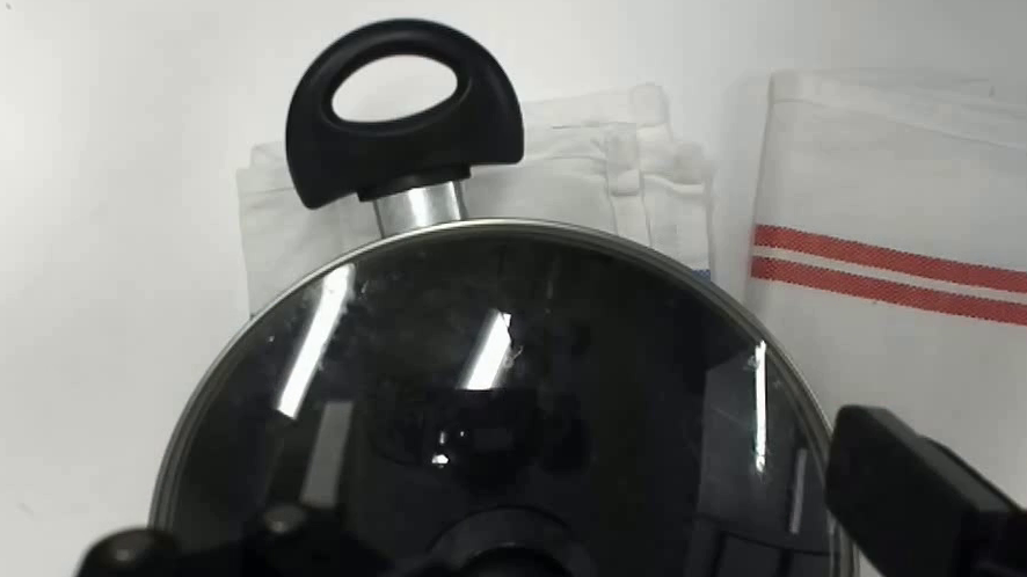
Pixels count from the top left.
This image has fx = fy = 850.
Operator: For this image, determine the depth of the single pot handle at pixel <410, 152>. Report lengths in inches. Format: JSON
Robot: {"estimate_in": 11.5}
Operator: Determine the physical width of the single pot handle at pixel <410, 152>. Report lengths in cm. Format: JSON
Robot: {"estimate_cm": 5.6}
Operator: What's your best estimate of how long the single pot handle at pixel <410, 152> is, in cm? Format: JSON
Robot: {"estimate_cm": 7.9}
